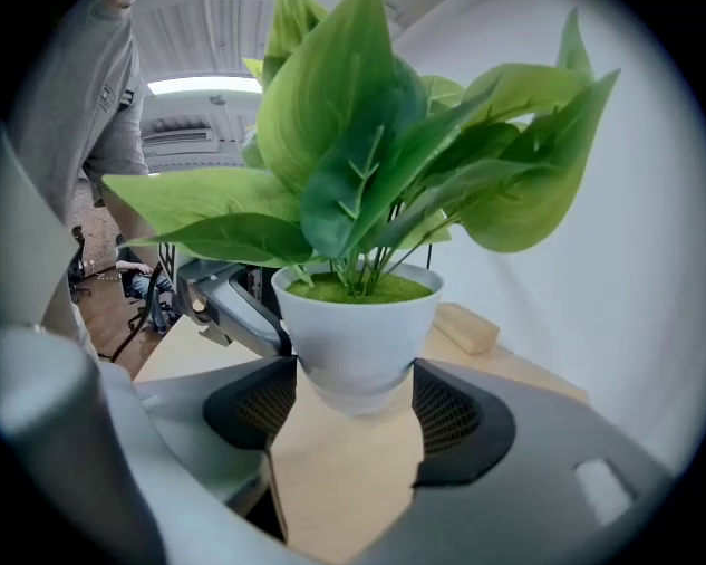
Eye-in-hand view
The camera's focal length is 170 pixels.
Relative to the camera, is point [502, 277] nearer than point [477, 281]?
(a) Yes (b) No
(a)
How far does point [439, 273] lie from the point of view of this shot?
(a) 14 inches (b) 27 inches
(b)
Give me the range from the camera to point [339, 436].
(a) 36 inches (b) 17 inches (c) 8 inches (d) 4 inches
(c)
